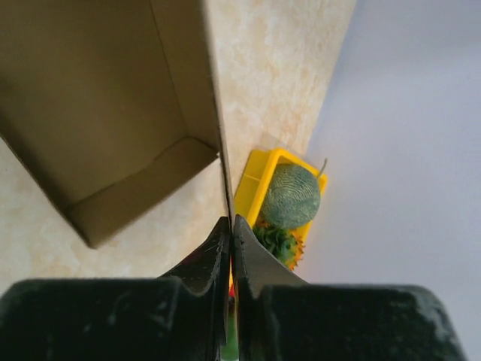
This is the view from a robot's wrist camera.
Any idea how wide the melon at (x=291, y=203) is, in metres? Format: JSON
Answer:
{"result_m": 0.093}
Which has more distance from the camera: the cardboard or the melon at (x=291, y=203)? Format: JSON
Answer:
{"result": "melon"}
